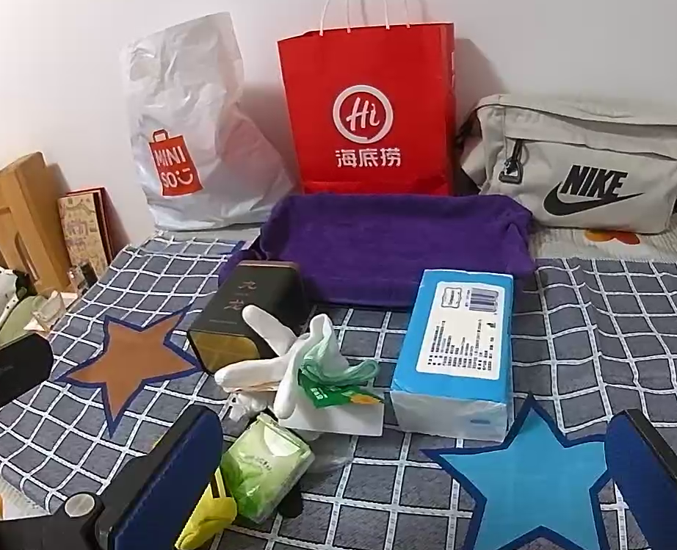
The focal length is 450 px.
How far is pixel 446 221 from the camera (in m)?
0.61

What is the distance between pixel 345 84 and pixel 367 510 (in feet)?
1.68

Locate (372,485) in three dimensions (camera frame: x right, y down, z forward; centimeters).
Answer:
(2.2, 15.9, 31.7)

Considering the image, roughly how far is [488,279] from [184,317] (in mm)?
349

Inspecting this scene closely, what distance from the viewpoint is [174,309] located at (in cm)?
55.1

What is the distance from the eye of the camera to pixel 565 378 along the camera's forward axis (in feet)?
1.20

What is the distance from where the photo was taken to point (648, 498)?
0.07 meters

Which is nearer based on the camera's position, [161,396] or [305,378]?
[305,378]

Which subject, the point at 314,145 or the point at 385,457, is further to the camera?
the point at 314,145

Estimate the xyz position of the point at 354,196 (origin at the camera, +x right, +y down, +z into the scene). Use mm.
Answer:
(22, -114, 651)

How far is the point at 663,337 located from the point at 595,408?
13.5 centimetres

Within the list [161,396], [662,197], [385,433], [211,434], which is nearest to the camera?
[211,434]

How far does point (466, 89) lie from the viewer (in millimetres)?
649

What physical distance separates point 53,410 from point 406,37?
0.61 m

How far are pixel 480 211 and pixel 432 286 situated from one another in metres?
0.23

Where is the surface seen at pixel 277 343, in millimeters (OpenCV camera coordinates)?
(-55, 60, 399)

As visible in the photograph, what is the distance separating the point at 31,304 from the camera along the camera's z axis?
106.2cm

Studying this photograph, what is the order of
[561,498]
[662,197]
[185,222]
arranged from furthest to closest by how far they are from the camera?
[185,222] → [662,197] → [561,498]

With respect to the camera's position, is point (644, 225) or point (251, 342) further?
point (644, 225)

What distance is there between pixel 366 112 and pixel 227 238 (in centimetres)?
27.6

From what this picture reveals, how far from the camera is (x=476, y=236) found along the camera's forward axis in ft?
1.88

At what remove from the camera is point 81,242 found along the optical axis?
987 millimetres

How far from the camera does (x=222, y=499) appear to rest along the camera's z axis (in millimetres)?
283
